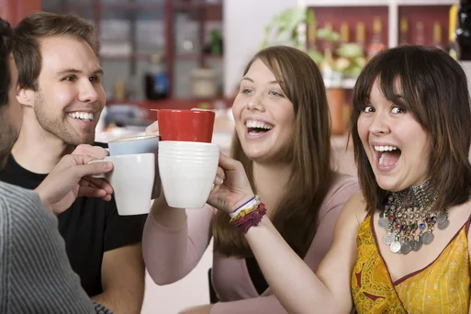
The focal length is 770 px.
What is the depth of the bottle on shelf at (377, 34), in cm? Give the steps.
Endpoints: (377, 16), (371, 57)
Actual size: about 36.5 cm
Size in pixels = sqrt((377 - 371)^2 + (57 - 16)^2) = 41 px
Distance from the camera = focal length * actual size / size in pixels = 770 * 36.5 / 41 = 685.5 cm
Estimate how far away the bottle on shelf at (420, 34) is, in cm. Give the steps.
Endpoints: (419, 21), (419, 45)
Actual size: about 21.1 cm
Size in pixels = 45 - 21 = 24 px
Distance from the camera = focal length * actual size / size in pixels = 770 * 21.1 / 24 = 677.0 cm
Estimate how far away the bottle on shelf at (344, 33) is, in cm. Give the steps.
Endpoints: (344, 21), (344, 42)
Actual size: about 18.3 cm
Size in pixels = 42 - 21 = 21 px
Distance from the camera = focal length * actual size / size in pixels = 770 * 18.3 / 21 = 671.0 cm
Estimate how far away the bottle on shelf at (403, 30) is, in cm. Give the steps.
Endpoints: (403, 15), (403, 44)
Actual size: about 26.0 cm
Size in pixels = 44 - 15 = 29 px
Distance from the camera = focal length * actual size / size in pixels = 770 * 26.0 / 29 = 690.3 cm
